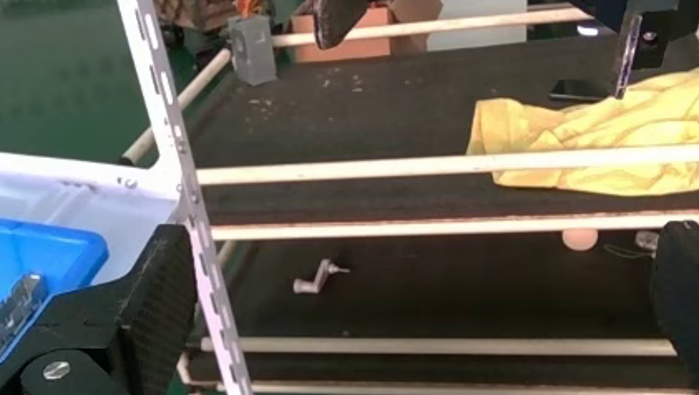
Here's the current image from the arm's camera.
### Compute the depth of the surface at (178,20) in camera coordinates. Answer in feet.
13.8 ft

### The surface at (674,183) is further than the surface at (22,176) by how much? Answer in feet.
1.2 ft

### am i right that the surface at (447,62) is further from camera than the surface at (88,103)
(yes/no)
no

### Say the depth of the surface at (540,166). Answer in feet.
3.7 ft

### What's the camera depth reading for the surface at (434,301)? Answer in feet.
5.0 ft

